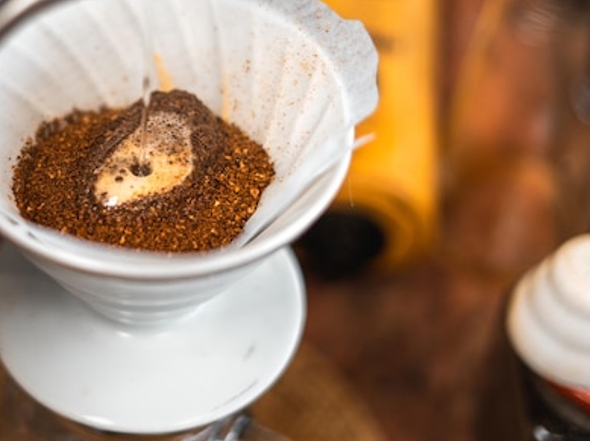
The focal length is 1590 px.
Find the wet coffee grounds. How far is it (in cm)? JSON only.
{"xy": [146, 215], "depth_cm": 42.4}
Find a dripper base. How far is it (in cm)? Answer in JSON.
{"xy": [146, 356], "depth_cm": 45.9}
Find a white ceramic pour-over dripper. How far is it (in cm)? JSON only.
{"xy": [161, 299], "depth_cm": 41.7}
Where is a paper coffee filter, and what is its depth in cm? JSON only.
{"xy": [179, 50], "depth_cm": 45.5}
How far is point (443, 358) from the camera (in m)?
0.632
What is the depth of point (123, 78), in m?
0.459
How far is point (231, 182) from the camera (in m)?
0.433
